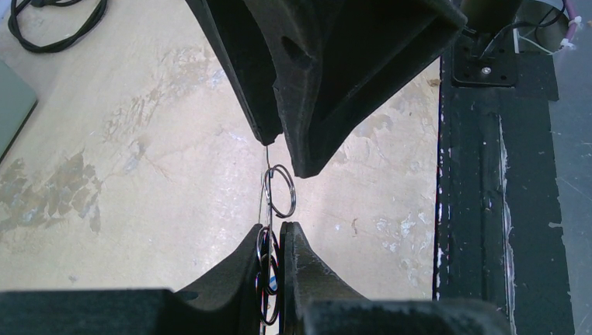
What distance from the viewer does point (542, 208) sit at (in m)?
0.322

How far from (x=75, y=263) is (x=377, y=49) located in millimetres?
401

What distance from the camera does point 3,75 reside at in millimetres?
415

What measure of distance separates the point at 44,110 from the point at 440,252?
0.539 meters

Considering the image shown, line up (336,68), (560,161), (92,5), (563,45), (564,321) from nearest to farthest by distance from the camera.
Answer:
(336,68), (564,321), (560,161), (563,45), (92,5)

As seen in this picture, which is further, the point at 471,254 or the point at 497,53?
the point at 497,53

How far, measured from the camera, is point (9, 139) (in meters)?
0.440

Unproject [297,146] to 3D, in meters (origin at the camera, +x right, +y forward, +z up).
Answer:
(0.000, 0.119, 0.007)

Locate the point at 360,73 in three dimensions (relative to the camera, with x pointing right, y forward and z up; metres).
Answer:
(0.020, 0.106, 0.030)

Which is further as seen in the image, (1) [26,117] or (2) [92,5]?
(2) [92,5]

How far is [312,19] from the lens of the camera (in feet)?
0.207

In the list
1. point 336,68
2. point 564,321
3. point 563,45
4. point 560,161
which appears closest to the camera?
point 336,68

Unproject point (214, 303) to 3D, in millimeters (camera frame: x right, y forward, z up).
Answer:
(-16, 64, -26)

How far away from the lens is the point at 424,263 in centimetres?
32.1

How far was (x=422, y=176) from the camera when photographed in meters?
0.358

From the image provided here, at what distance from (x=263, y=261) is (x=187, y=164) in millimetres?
323

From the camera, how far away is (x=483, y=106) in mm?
378

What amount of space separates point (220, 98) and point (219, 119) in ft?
0.107

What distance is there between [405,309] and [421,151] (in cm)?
36.3

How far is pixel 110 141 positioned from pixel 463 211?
0.426m

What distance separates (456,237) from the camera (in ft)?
1.067

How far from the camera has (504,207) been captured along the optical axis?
0.328 meters

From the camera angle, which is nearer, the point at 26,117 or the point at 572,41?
the point at 572,41
